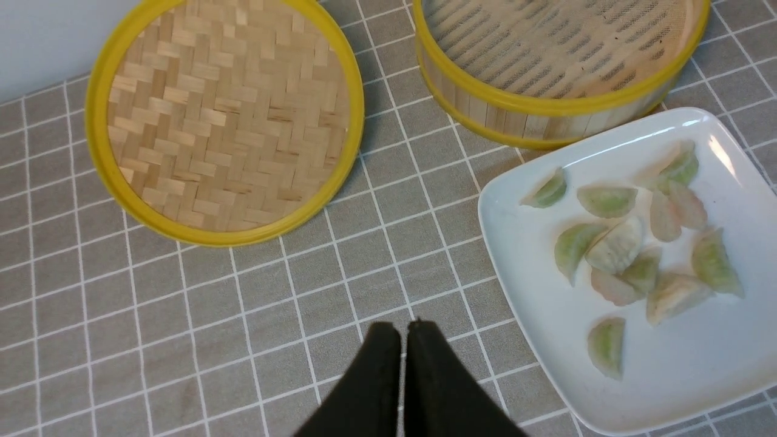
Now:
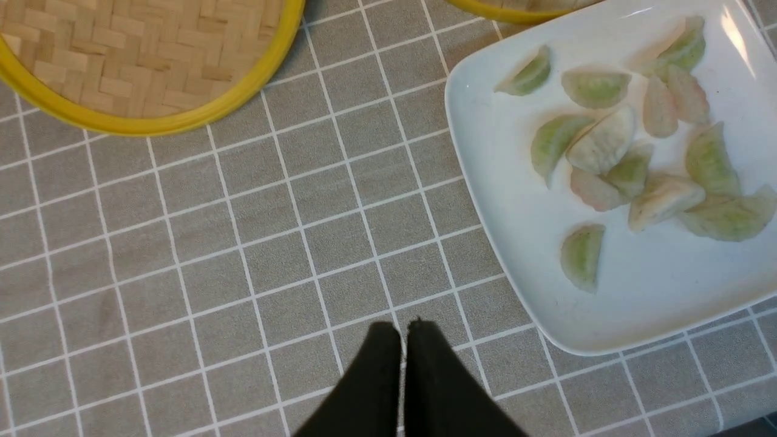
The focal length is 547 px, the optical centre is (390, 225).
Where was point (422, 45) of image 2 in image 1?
[457, 168]
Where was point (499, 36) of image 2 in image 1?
[521, 160]
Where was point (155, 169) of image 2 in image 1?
[235, 273]
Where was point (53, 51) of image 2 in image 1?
[157, 180]
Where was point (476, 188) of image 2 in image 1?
[509, 286]
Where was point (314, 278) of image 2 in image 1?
hidden
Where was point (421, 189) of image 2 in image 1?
[460, 287]
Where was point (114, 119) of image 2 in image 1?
[204, 233]
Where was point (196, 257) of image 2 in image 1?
[267, 349]
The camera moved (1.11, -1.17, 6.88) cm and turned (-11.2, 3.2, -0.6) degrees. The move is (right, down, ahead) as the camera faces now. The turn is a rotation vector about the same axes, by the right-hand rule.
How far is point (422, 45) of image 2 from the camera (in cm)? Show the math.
Match in image 1: (457, 168)
Lens distortion: small
With the camera's turn undone = (457, 168) rotated by (11.2, -3.2, 0.6) degrees = (429, 57)
Parallax in y = 57 - 45 = 12 px
Pixels from centre = 57 - 225 = -168 px
Depth = (focal length × move down - pixels from centre × move ahead) / parallax = (547 × (-1.17) - (-168) × 6.88) / 12 = (-639.99 - (-1155.84)) / 12 = 515.85 / 12 = 43.0 cm
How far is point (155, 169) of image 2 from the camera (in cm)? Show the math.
Match in image 1: (235, 273)
Lens distortion: small
With the camera's turn undone = (235, 273) rotated by (11.2, -3.2, 0.6) degrees = (201, 164)
Parallax in x = 201 - 155 = 46 px
Pixels from centre = 201 - 390 = -189 px
Depth = (focal length × move right - pixels from centre × move ahead) / parallax = (547 × 1.11 - (-189) × 6.88) / 46 = (607.17 - (-1300.32)) / 46 = 1907.49 / 46 = 41.5 cm
